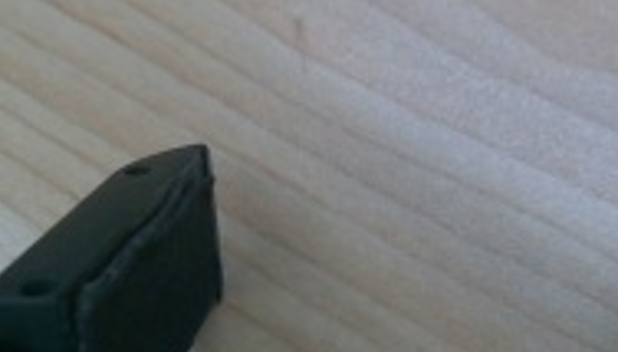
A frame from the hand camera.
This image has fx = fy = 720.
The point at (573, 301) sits 10 centimeters from the camera.
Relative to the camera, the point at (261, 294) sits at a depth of 11 centimeters.
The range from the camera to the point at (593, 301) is 10 centimeters.
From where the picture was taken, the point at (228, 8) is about 12 centimeters away.
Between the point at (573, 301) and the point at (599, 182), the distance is 2 centimeters.
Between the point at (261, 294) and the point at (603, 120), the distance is 6 centimeters.
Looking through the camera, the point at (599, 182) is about 11 centimeters away.
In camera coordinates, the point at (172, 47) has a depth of 12 centimeters.
